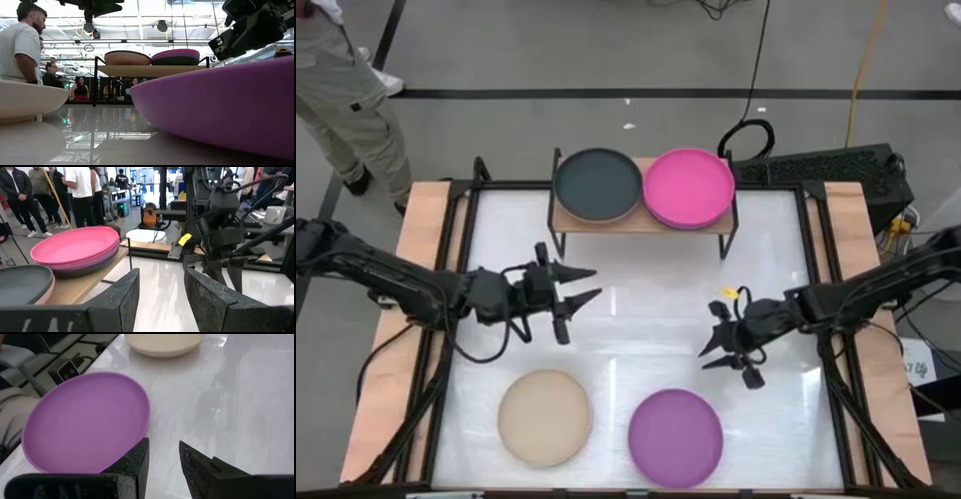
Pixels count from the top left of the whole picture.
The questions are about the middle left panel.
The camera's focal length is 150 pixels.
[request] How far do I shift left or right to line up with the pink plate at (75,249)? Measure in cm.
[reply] left by 19.3 cm
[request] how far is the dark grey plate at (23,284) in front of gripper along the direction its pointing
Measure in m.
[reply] about 0.139 m
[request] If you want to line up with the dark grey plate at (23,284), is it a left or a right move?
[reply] left
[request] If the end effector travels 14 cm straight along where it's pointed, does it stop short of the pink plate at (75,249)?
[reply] yep
